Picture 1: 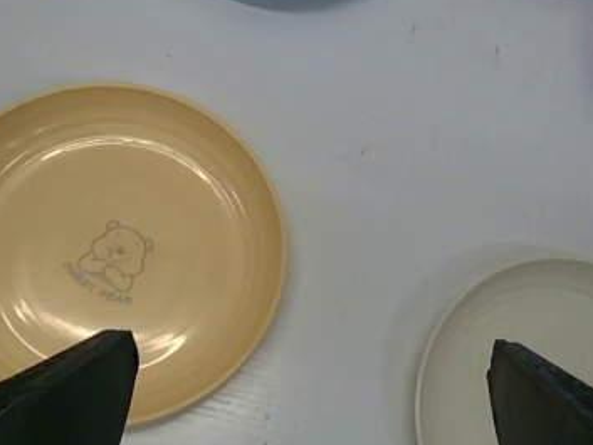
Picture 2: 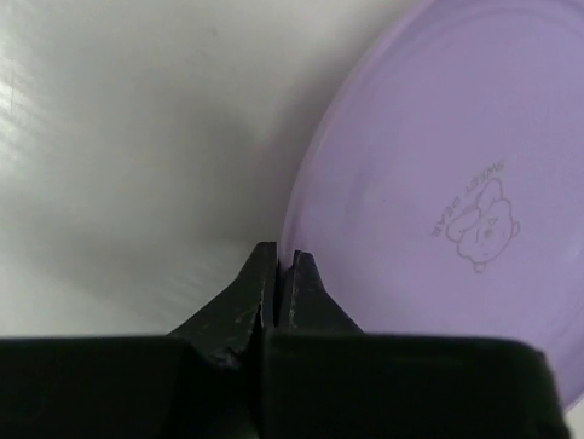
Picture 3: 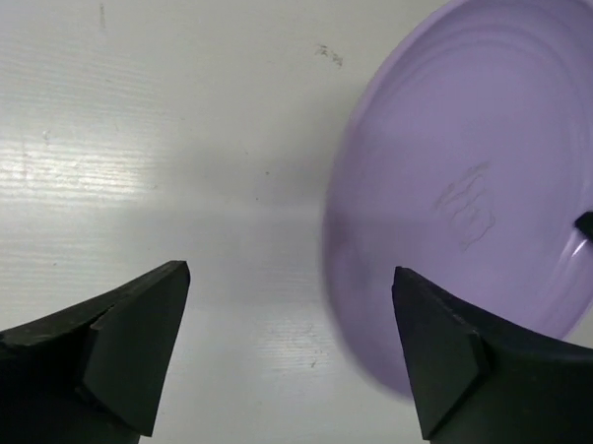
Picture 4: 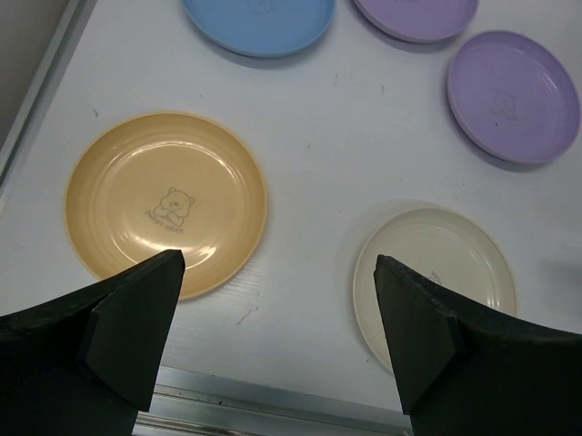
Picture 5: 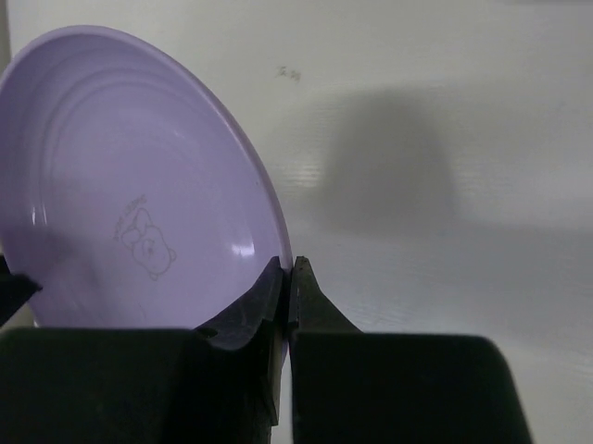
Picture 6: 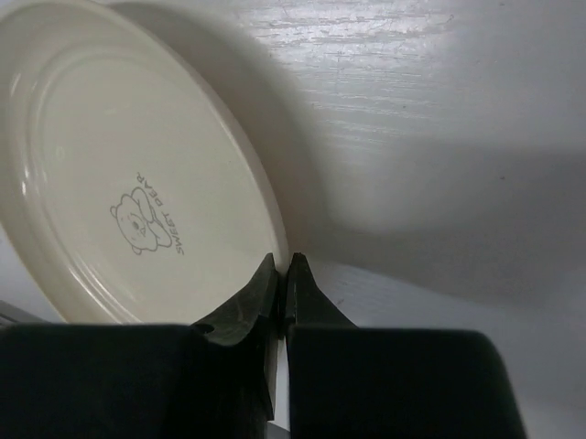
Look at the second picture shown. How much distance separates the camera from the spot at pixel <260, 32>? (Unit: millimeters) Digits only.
139
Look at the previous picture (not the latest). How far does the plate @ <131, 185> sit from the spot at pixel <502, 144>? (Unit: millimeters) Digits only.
228
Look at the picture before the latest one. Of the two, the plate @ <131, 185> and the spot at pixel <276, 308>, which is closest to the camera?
spot at pixel <276, 308>
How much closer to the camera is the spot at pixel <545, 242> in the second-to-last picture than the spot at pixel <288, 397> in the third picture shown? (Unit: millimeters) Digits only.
117
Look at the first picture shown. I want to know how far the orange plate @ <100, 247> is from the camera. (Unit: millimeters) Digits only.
388
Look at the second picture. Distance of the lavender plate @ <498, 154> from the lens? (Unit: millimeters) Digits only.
172
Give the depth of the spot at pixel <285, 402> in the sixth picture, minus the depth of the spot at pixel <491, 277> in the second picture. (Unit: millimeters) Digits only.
-130
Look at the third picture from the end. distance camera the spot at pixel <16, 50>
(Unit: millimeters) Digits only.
396
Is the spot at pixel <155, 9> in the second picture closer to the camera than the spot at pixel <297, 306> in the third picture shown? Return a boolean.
true
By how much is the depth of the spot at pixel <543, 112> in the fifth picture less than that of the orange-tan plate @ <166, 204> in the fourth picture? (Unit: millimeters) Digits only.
152
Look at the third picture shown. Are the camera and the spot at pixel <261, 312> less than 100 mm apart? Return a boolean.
false
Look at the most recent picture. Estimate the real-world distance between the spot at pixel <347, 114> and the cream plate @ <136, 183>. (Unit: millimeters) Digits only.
111
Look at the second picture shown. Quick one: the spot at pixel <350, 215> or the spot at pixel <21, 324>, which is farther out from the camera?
spot at pixel <350, 215>
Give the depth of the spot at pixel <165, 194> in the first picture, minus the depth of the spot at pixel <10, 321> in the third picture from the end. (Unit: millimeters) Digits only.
330
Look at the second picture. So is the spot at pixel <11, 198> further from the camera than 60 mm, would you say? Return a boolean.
true
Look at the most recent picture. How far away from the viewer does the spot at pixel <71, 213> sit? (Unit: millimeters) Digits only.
210
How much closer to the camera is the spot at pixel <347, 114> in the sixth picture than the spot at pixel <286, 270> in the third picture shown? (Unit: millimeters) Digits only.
211
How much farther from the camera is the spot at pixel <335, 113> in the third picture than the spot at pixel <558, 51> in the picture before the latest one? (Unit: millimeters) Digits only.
118
